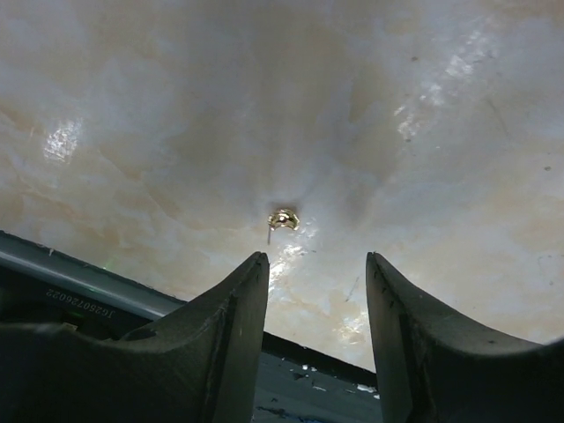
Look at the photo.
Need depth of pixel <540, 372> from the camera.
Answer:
0.036 meters
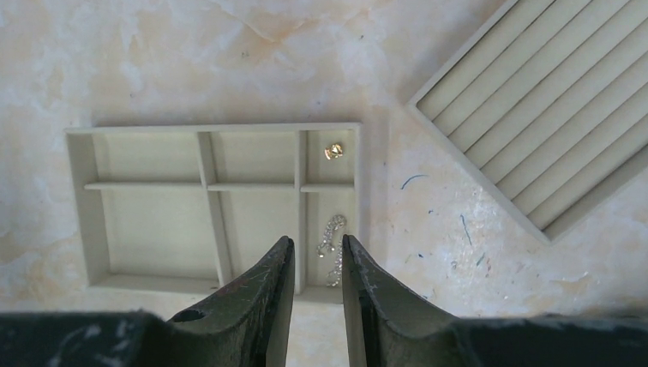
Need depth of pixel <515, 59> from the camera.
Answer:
0.235 meters
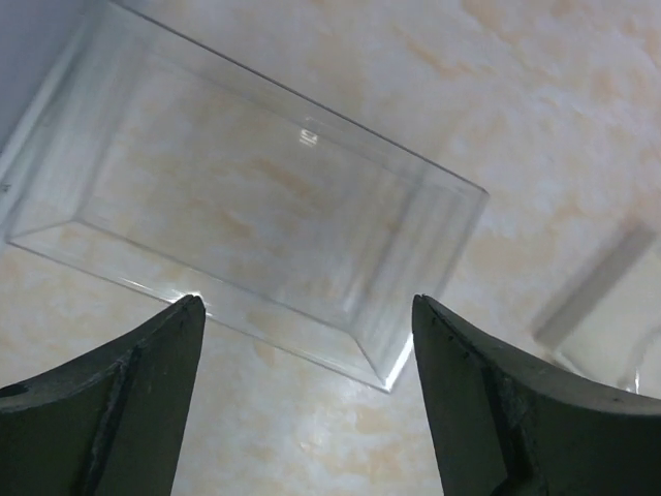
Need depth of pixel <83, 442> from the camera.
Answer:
0.068 meters
